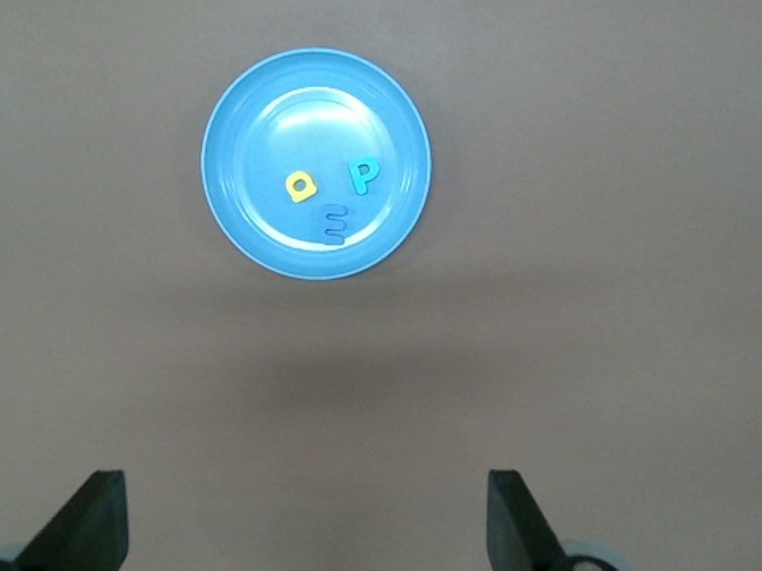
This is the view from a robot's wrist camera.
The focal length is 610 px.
- Estimate the blue plate located at x=316, y=151's real width, not how big it looks in the image. Give it in centimeters. Leave out the unit.
= 19.7
- what depth is the blue plate located at x=316, y=151 at
Give it in centimeters. Leave out the unit.
= 54.2
